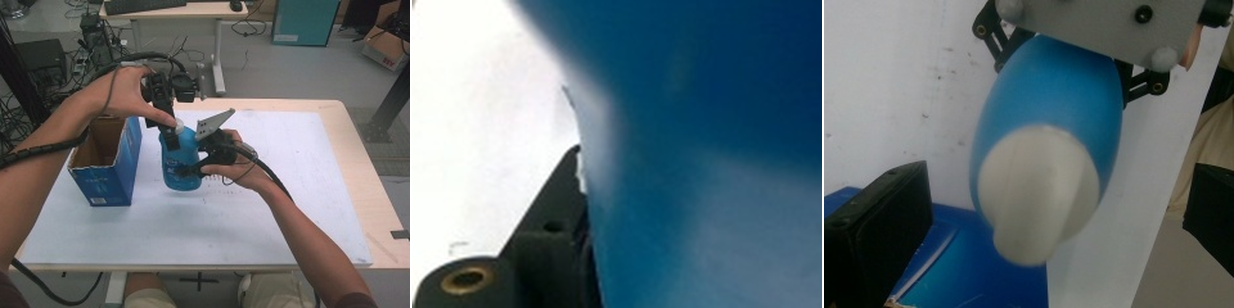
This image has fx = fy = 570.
viewer distance to the point at 447,172 = 28cm
the point at 489,82 z distance from camera = 31cm
the point at 418,90 z distance from camera = 32cm
